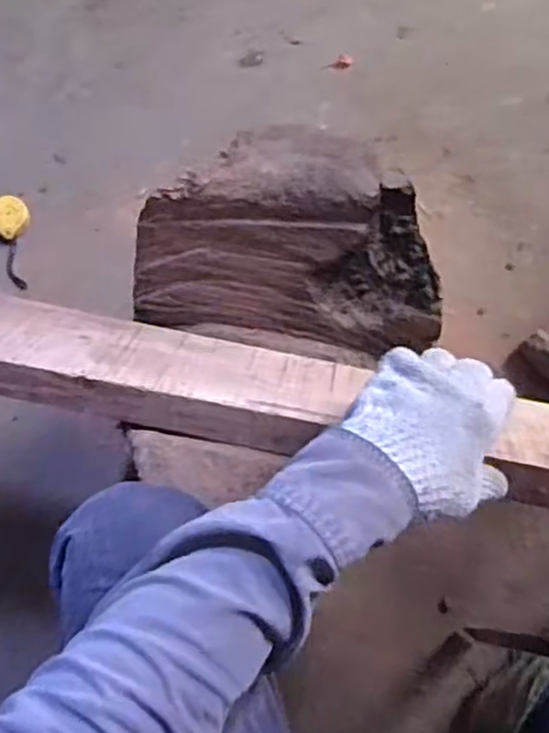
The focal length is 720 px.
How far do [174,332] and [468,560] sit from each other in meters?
0.544

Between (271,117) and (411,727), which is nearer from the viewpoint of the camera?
(411,727)

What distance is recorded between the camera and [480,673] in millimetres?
869

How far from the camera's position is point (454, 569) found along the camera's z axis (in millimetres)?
968

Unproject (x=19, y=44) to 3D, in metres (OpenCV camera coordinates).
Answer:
(-0.420, -0.530, 1.176)

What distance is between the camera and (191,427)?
589mm

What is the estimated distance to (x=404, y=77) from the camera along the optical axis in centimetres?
111.4

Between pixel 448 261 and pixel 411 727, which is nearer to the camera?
pixel 411 727

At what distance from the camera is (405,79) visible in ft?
3.657

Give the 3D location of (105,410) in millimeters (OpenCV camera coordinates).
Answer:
(-138, 36, 584)

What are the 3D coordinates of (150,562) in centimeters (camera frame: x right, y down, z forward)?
(-7.1, 11.2, 40.6)

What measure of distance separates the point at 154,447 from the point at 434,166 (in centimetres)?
71.1

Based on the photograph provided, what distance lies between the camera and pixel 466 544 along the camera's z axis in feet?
3.169

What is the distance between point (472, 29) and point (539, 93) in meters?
0.147

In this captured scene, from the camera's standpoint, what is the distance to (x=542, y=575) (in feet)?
3.042

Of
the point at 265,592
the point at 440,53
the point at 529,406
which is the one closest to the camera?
the point at 265,592

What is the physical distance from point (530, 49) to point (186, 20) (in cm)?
54.7

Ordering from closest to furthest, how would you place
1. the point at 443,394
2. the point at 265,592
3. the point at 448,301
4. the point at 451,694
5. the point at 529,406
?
the point at 265,592 < the point at 443,394 < the point at 529,406 < the point at 451,694 < the point at 448,301

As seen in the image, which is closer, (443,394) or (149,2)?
(443,394)

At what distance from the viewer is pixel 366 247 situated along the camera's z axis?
2.123ft

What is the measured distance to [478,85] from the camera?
3.716ft

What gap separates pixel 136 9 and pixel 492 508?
94.1cm

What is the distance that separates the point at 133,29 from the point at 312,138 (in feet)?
2.167
